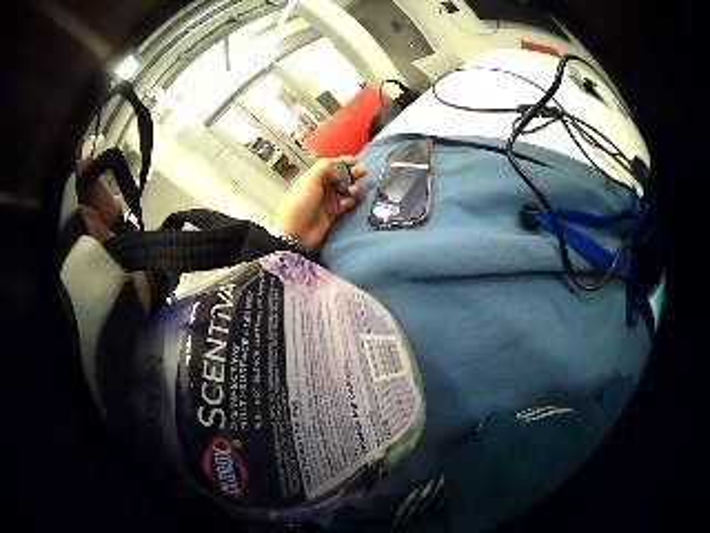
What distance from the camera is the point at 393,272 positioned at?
121 millimetres

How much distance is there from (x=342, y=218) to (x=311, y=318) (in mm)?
152

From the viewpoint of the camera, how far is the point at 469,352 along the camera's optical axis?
80 millimetres

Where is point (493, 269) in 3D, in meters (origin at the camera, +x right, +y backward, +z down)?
(0.085, -0.089, 0.008)

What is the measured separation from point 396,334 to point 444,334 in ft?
0.108

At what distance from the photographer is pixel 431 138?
0.197 meters

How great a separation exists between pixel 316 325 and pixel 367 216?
13.6 centimetres

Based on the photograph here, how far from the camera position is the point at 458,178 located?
0.139m

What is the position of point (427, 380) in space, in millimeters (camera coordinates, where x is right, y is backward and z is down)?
(42, -85, 78)

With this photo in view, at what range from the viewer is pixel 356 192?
18.9 centimetres

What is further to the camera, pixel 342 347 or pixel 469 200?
pixel 469 200

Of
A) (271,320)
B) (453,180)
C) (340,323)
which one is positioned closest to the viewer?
(271,320)

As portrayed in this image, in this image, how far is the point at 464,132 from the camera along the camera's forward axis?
6.63 inches

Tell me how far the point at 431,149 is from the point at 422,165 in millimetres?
37

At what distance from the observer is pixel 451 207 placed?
5.10 inches

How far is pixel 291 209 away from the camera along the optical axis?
156 mm

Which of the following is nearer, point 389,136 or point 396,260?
point 396,260

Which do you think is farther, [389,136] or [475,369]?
[389,136]

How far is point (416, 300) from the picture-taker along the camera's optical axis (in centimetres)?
11.2

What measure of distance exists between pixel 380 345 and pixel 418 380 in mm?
33

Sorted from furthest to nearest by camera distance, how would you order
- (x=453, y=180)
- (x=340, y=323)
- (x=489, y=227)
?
(x=453, y=180) > (x=489, y=227) > (x=340, y=323)

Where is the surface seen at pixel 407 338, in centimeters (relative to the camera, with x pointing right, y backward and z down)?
(3.0, -9.8, 5.2)

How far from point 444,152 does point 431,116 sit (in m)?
0.142
